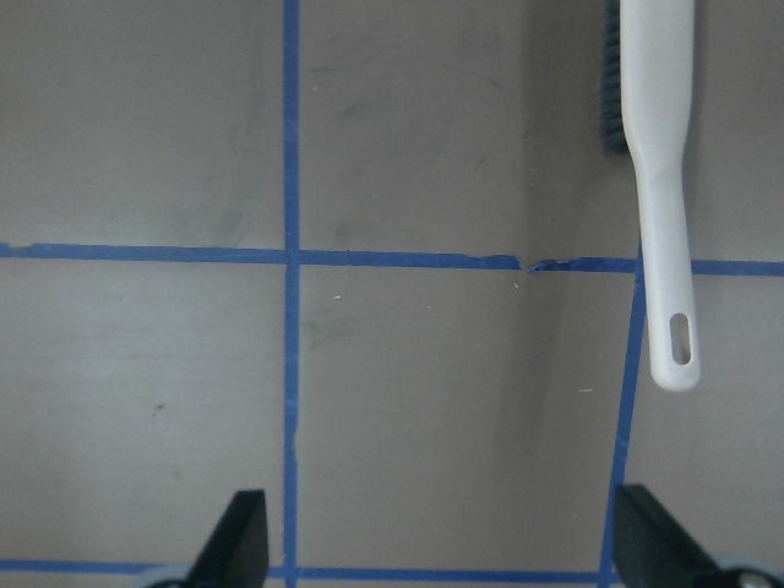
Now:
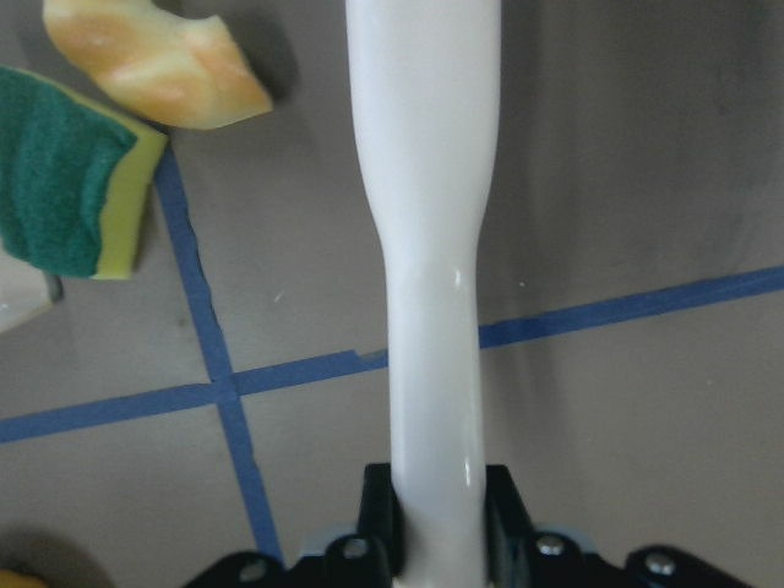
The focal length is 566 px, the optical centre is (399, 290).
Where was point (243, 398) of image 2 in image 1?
out of view
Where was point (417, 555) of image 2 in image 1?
out of view
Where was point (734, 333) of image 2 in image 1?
[234, 284]
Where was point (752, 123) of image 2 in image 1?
[250, 163]
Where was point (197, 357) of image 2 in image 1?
out of view
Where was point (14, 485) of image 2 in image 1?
out of view
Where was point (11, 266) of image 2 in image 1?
out of view
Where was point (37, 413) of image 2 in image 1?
out of view
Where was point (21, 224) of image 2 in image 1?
out of view
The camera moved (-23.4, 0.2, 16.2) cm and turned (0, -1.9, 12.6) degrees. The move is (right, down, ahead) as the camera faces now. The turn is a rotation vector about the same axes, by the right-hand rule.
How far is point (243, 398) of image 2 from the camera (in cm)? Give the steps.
Same point in image 1: out of view, so can't triangulate
Depth by eye ~ 23.0 cm
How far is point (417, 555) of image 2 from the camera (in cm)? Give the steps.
Same point in image 1: out of view, so can't triangulate
Depth by eye ~ 13.0 cm
